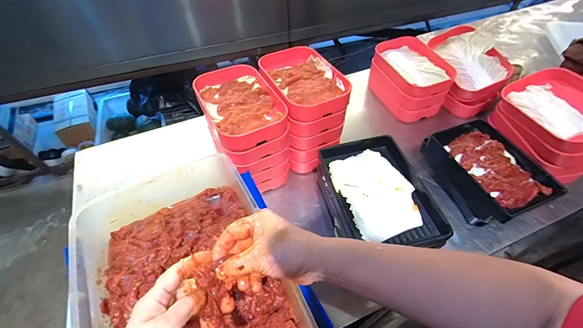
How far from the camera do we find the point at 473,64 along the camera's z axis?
648mm

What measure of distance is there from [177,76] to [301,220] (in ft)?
3.879

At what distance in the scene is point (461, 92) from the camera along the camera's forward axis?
0.643 m

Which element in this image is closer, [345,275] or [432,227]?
[345,275]

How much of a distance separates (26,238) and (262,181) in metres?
1.365

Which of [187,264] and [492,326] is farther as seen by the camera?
[187,264]

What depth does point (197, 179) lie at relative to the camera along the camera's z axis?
0.525 meters

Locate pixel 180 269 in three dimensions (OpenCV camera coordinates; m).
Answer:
(-0.115, 0.110, 0.303)

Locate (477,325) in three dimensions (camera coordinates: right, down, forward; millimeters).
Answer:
(164, 141, 257)

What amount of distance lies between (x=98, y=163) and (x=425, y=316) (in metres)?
0.688

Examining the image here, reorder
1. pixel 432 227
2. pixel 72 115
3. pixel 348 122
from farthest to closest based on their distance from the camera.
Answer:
pixel 72 115, pixel 348 122, pixel 432 227

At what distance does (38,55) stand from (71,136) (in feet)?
2.481

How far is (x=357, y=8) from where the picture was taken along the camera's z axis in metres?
1.637

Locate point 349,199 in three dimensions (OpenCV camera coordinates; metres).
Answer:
(0.086, 0.052, 0.431)

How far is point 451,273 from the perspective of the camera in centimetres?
27.2

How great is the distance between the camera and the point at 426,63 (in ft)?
2.199

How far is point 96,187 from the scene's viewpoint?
0.594 m

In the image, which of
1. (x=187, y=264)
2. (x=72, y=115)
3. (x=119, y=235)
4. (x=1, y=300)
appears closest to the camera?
(x=187, y=264)

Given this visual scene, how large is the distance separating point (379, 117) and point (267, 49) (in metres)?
0.798

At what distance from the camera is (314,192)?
0.591 m

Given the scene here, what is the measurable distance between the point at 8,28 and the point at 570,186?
2.637m

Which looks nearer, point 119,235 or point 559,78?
point 119,235
